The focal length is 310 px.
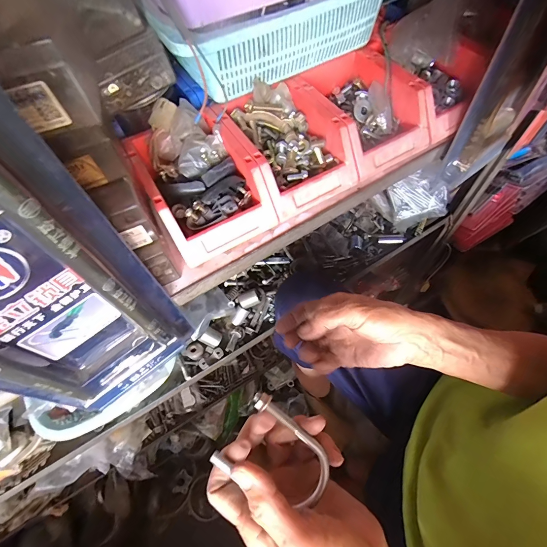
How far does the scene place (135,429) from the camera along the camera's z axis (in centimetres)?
68.7

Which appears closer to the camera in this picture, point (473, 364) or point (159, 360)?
point (473, 364)

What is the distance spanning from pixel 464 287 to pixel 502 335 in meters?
0.81

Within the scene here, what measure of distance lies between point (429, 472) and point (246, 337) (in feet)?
1.09

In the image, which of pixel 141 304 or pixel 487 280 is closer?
pixel 141 304

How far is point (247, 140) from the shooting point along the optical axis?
31.9 centimetres

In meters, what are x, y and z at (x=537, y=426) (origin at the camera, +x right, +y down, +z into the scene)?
(0.213, 0.123, 0.246)

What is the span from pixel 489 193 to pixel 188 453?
1176mm

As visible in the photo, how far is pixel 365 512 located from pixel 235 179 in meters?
0.31

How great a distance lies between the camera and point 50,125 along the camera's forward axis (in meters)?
0.20

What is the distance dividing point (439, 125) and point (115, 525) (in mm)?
1241

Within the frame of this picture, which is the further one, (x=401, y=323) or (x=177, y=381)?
(x=177, y=381)

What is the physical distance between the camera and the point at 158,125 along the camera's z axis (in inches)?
12.90

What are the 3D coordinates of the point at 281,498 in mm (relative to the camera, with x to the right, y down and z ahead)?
(5, 137, 186)

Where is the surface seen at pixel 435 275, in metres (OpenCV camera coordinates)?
(0.530, 0.007, 1.000)

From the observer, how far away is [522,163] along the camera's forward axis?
2.777 feet

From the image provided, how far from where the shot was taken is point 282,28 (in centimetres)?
30.8

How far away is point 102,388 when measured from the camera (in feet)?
1.01

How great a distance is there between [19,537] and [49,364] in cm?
89.9

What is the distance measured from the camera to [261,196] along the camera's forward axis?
31.3 centimetres

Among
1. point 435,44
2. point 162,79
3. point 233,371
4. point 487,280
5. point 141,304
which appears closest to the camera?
point 141,304

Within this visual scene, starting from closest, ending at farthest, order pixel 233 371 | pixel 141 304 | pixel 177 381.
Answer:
1. pixel 141 304
2. pixel 177 381
3. pixel 233 371

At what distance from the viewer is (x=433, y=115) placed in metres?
0.36
